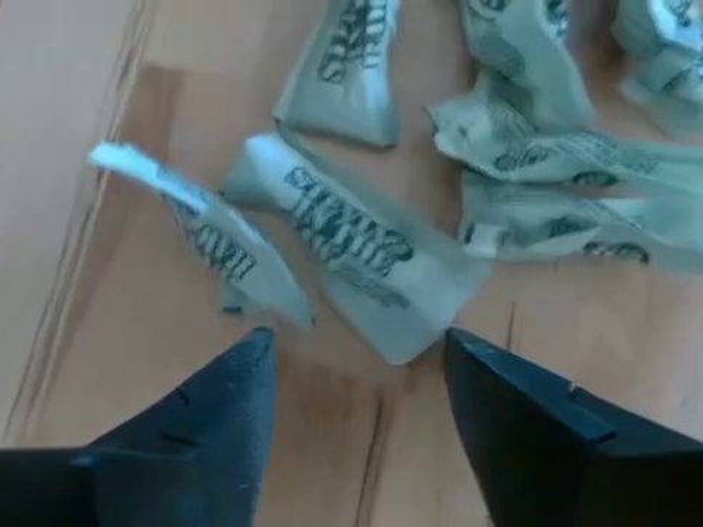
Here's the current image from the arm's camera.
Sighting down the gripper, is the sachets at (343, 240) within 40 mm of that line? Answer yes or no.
yes

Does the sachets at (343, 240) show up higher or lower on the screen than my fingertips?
higher

